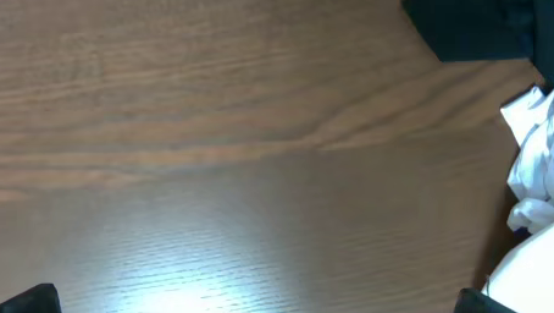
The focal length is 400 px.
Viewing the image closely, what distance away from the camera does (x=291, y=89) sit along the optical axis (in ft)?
1.10

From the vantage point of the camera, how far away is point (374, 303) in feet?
1.14

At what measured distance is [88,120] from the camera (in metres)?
0.32

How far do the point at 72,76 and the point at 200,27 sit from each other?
11.3 cm

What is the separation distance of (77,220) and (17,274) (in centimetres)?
7.1

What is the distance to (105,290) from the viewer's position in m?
0.33

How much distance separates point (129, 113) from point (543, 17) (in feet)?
1.11

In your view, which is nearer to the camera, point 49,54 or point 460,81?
point 49,54

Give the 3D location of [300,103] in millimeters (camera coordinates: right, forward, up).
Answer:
(19, 337, 44)

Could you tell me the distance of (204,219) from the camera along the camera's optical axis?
334 mm

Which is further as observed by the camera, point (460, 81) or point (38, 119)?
point (460, 81)

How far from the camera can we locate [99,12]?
32.1 cm

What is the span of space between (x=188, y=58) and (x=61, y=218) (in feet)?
0.57

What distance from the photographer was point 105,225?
1.072ft

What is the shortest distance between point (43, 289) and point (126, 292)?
27.0 centimetres

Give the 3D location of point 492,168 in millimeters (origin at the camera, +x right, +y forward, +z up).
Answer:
(187, 352, -10)

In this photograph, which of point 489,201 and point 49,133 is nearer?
point 49,133

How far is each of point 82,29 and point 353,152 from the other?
24.7 centimetres

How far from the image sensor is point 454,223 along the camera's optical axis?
35.1 centimetres

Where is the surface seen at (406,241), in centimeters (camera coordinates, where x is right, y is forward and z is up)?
(11.3, 34.8, -7.4)

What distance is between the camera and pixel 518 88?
13.83 inches
